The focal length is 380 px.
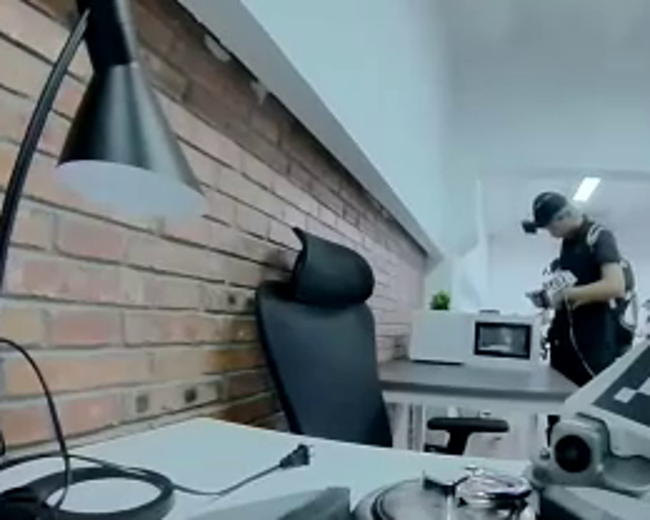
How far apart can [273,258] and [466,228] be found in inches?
84.82

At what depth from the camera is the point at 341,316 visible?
1038 mm

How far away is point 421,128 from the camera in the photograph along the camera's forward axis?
184.2cm

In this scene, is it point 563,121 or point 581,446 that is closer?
point 581,446

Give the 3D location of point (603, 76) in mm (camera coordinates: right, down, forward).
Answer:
(2136, -1614, 2400)

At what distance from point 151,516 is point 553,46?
3534 millimetres

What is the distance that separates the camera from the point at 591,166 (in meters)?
2.468

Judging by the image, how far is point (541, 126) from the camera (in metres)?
2.621

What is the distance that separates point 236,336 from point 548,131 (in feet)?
9.462

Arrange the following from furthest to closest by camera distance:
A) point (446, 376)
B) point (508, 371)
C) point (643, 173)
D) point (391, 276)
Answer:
1. point (643, 173)
2. point (391, 276)
3. point (508, 371)
4. point (446, 376)

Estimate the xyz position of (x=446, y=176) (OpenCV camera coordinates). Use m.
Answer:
(0.829, -0.612, 2.566)

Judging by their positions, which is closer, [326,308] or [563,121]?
[326,308]

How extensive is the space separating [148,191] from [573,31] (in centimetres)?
323.0

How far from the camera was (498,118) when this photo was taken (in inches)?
108.11

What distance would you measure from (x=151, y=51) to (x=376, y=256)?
1238 mm

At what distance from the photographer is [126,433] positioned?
560 millimetres

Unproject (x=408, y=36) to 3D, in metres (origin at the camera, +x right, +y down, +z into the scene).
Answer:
(0.320, -1.017, 1.579)

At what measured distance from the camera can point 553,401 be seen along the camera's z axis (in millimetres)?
955

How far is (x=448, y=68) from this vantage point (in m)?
2.672

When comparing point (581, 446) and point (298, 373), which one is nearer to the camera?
point (581, 446)

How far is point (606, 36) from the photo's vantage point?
215.6 cm

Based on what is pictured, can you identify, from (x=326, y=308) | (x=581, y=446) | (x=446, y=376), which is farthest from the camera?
(x=446, y=376)

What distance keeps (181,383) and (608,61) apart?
3.463 m
